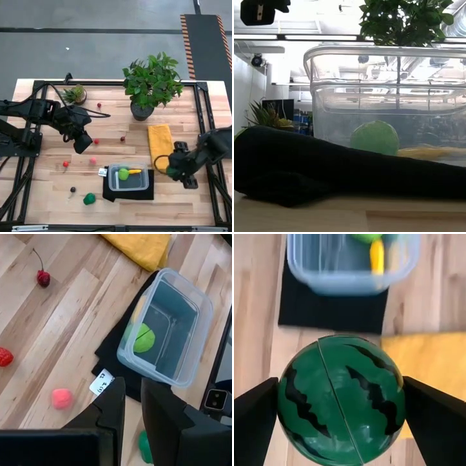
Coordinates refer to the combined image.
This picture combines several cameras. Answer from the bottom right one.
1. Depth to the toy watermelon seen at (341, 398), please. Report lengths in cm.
7.9 cm
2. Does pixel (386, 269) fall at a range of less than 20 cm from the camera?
nope
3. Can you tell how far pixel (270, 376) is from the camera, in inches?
10.7 in
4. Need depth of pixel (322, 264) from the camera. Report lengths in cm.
28.2 cm
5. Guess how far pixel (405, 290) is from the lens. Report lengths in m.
0.284 m
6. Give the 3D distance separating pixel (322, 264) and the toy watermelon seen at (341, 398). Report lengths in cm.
24.6 cm
